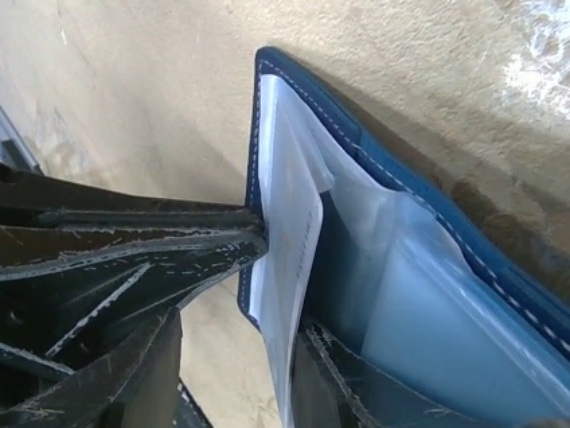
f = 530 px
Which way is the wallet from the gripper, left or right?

That's right.

